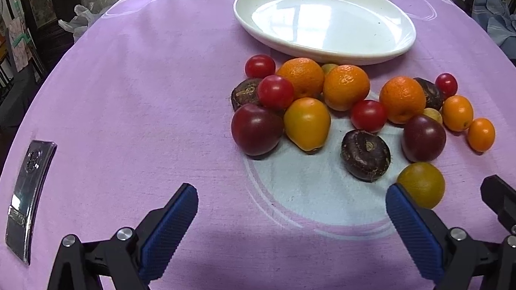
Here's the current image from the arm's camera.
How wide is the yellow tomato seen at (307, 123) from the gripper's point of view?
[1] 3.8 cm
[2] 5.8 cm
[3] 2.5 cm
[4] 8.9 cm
[1]
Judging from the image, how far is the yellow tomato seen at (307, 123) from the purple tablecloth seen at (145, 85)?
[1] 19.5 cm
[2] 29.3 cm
[1]
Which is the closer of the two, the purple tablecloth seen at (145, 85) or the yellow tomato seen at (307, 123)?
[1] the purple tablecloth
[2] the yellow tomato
[2]
